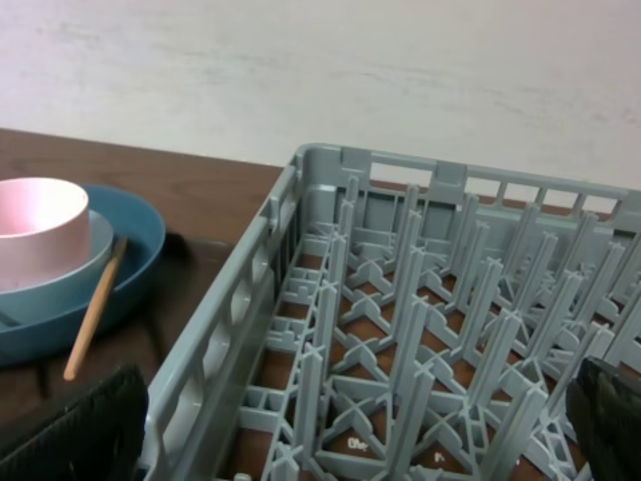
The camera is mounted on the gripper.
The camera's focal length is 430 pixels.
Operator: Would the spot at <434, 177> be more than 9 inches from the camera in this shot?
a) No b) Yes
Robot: b) Yes
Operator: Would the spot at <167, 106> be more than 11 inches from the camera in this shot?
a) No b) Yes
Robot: b) Yes
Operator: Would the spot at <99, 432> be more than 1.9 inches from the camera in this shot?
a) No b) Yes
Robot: b) Yes
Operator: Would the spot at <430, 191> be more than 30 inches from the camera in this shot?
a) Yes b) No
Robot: b) No
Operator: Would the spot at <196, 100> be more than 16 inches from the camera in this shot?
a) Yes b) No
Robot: a) Yes
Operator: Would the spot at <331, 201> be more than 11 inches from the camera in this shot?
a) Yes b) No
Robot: a) Yes
